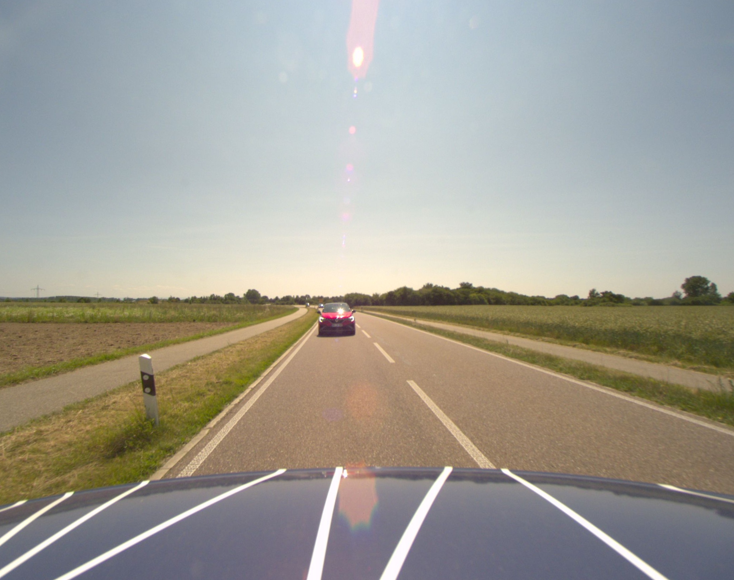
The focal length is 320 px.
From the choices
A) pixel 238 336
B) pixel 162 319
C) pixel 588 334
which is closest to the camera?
pixel 588 334

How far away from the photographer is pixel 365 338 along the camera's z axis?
47.9 feet

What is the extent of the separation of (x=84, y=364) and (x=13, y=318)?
31999 millimetres

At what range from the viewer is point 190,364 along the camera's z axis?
31.3ft

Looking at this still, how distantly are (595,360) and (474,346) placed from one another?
14.9ft

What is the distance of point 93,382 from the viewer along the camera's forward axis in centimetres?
765

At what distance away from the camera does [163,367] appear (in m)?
9.64

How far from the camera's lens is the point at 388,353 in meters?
10.3

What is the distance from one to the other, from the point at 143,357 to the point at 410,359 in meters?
10.0

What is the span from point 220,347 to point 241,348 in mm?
1730

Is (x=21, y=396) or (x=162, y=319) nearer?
(x=21, y=396)

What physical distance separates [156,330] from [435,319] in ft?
90.1

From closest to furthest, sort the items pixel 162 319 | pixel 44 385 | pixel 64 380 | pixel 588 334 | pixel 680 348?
pixel 44 385, pixel 64 380, pixel 680 348, pixel 588 334, pixel 162 319

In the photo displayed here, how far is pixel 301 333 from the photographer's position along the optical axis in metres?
17.1

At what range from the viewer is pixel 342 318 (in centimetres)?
1694

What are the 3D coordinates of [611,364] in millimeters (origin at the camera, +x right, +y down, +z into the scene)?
(8223, 2553, 11654)

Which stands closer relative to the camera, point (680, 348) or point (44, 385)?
point (44, 385)

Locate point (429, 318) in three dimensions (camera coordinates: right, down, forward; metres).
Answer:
(7.22, 3.42, 39.29)

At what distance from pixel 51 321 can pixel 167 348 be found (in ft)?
88.4

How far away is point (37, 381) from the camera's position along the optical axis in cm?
739

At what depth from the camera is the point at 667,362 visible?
11.6 meters

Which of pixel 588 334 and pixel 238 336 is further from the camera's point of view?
pixel 238 336

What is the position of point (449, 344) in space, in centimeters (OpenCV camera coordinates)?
(301, 204, 1228)
